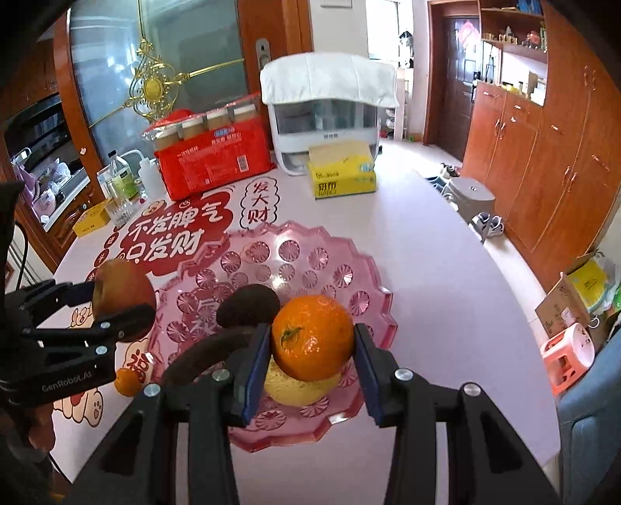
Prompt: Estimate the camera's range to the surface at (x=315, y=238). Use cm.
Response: 30.9 cm

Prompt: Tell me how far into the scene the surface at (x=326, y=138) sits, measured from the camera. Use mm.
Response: 466 mm

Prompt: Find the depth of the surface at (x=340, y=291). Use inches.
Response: 11.2 in

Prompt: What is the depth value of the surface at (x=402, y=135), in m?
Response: 2.660 m

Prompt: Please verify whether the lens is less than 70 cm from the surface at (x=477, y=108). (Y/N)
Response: N

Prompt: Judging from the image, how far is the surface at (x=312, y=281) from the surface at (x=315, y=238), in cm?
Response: 5.6 cm

